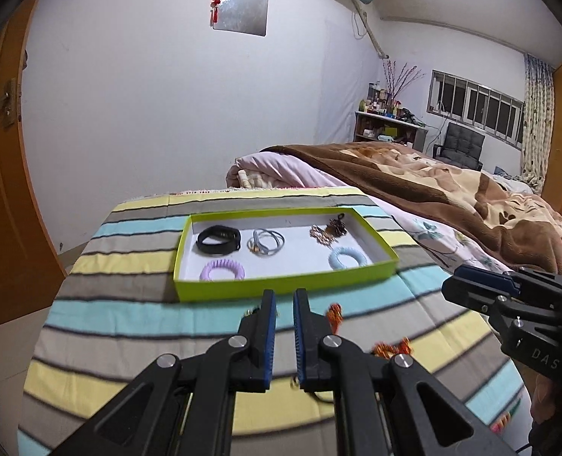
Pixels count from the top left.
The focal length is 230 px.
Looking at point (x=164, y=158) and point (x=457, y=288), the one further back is point (x=164, y=158).
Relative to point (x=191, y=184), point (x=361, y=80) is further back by 27.1 in.
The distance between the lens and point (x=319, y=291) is 10.7 in.
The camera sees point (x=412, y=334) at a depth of 8.5 in.
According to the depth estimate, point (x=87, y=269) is 10.0 in from the camera.
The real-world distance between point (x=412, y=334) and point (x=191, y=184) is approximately 54.6 in.
